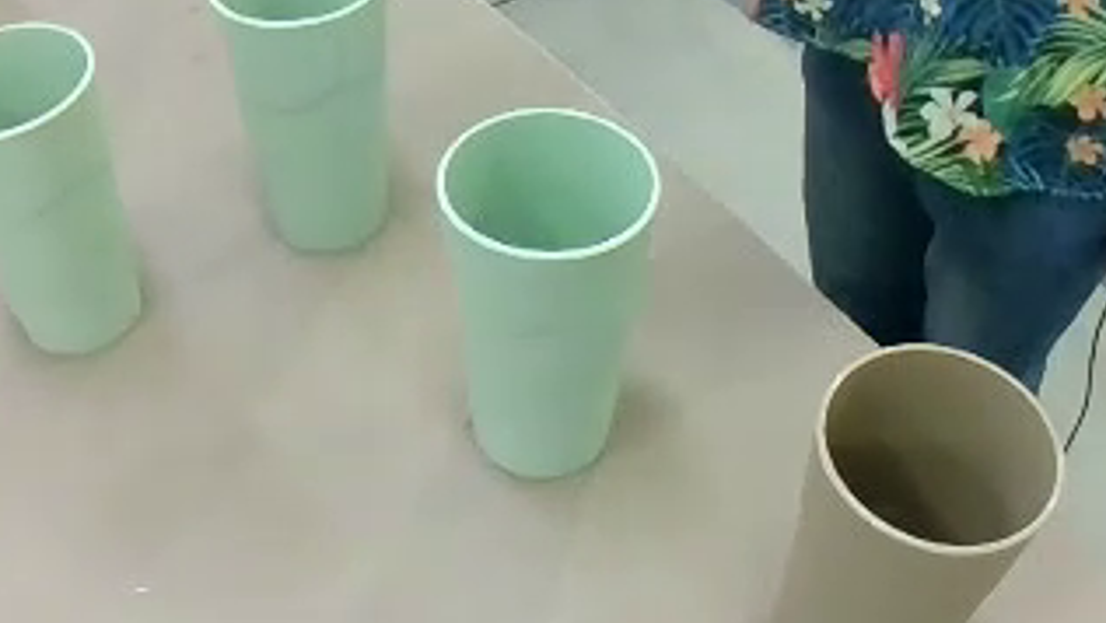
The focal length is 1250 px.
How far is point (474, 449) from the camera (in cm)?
59.5
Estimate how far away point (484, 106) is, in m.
0.76
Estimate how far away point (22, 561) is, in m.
0.56
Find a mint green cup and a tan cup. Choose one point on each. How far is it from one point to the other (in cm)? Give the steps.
Mint green cup: at (547, 194), depth ≈ 53.3 cm
Tan cup: at (936, 463), depth ≈ 44.7 cm
Gap across the image ≈ 18.0 cm
Depth gap = 53.3 − 44.7 = 8.6 cm
Straight-line distance = √(gap across the image² + depth gap²) = √(18.0² + 8.6²) = 19.9 cm
